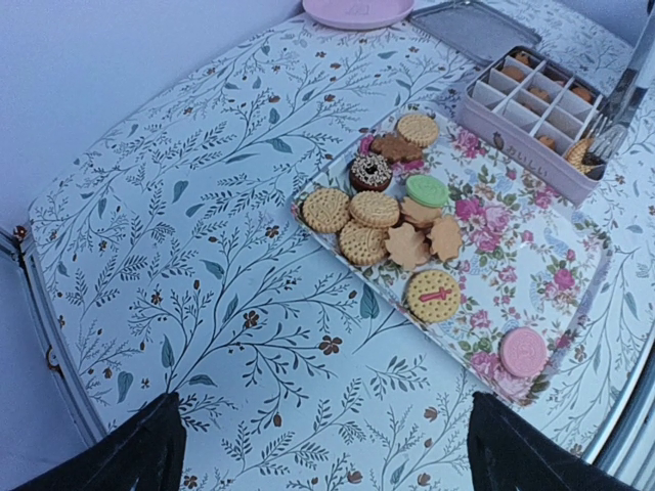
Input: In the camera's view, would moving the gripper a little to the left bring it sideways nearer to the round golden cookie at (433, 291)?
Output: no
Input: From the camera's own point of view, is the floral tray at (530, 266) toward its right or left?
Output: right
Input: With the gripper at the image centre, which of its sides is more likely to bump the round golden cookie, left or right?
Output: right
